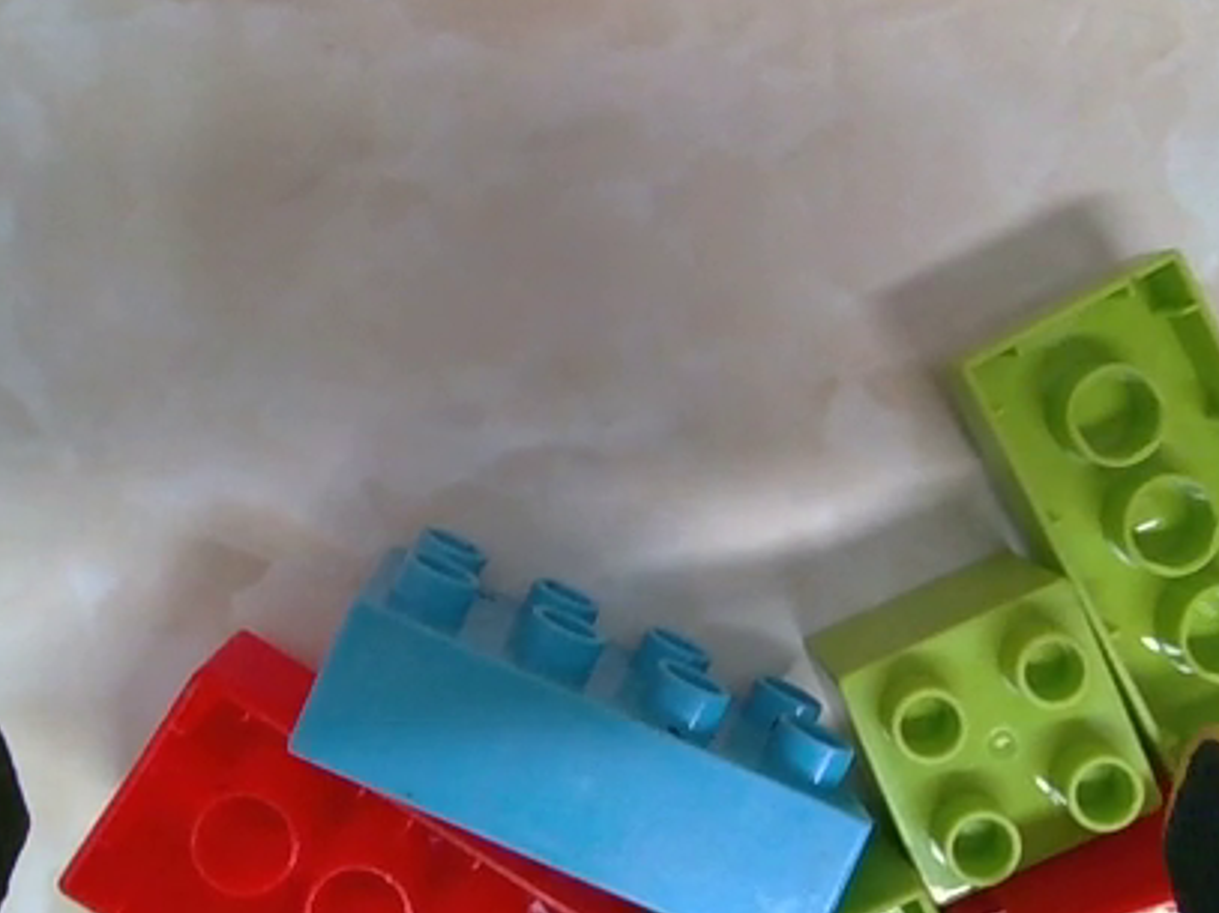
Operator: Can you estimate how wide the lime green brick at pixel (995, 728) actually is in cm? Tell me briefly.
Robot: Looks like 3.2 cm.
Operator: how long the blue brick at pixel (576, 749) in real life
In cm, please. Tell me briefly.
Robot: Around 6.3 cm long.
Operator: Checking: how far is the lime green brick at pixel (995, 728) from the blue brick at pixel (576, 749) in cm? Answer in a sentence.
Robot: I get 5.3 cm.
Operator: What distance is the lime green brick at pixel (995, 728) from the camera at in cm? Tell me briefly.
Robot: Roughly 14.3 cm.
Operator: what depth is the blue brick at pixel (576, 749) at
In cm, please. Tell me briefly.
Robot: Maybe 13.0 cm.
